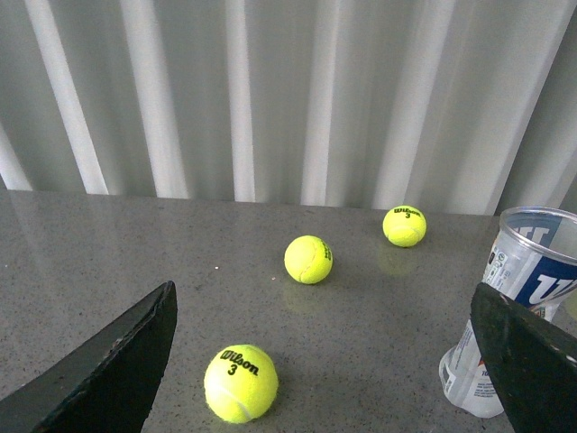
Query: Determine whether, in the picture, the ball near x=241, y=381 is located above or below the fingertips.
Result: below
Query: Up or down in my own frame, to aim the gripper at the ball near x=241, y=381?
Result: down
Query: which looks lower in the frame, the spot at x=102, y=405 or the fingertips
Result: the spot at x=102, y=405
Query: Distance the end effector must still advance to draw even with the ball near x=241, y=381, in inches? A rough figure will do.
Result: approx. 5 in
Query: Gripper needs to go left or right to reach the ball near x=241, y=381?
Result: left
